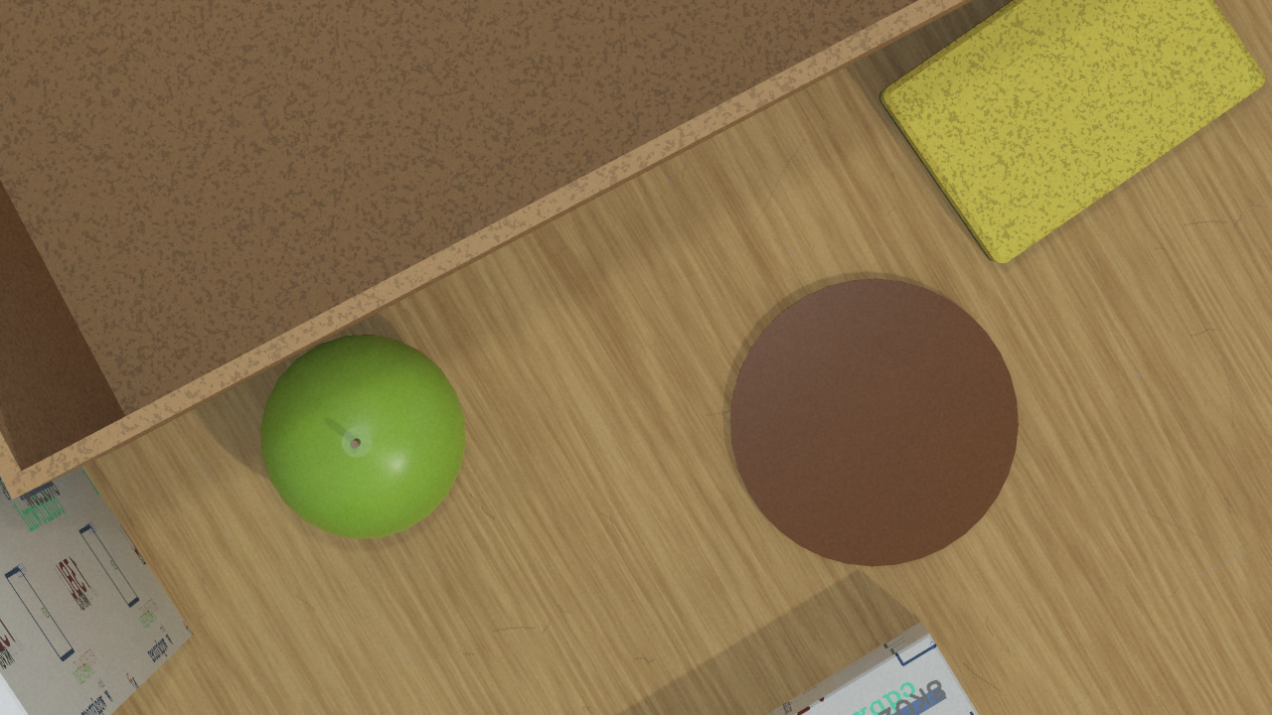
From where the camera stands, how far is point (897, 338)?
48.84 inches

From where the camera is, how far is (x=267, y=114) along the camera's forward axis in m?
1.239

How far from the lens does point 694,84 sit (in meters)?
1.239

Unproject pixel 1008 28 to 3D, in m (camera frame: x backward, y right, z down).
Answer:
(-1.215, 0.115, -0.102)

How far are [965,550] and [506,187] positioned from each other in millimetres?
186

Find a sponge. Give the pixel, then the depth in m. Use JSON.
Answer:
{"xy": [1063, 106], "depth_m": 1.215}

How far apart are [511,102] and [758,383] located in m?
0.118

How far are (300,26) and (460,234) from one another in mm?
83

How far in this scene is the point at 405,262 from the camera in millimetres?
1241

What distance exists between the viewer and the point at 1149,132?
1216 mm

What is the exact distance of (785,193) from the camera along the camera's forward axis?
124.3 centimetres

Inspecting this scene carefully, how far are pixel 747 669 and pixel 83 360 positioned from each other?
0.758 ft

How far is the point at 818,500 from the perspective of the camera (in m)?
1.243

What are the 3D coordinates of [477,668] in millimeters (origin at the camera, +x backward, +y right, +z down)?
(-1249, -50, 99)

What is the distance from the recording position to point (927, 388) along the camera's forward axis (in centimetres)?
124.1
